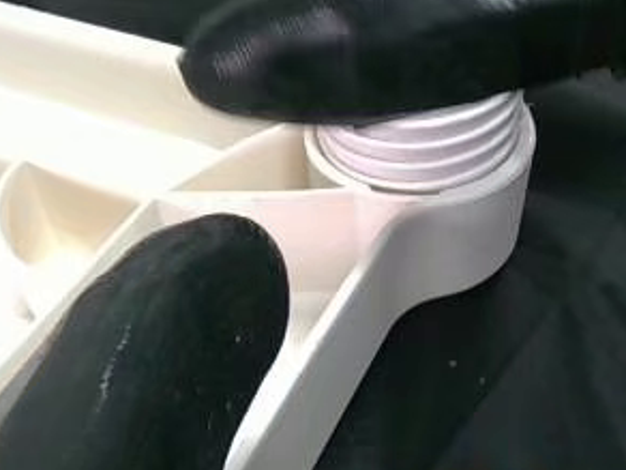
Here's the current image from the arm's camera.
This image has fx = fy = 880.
What depth does the camera see point (305, 147) at?
Depth: 18.9cm.
What depth does the camera see point (612, 239) at?
Depth: 20.2cm.
What depth does the camera see point (519, 370) at?
Depth: 17.9cm.
What depth does the camera see point (442, 198) at?
Depth: 17.3cm.
What depth does the camera see point (46, 26) at?
Depth: 22.3cm.
What depth does the camera see point (483, 333) at?
Depth: 18.7cm.
Depth of point (466, 338) from the viewer?
Roughly 18.7cm.
how far between point (305, 147) and point (483, 333)
Close to 5.5cm.
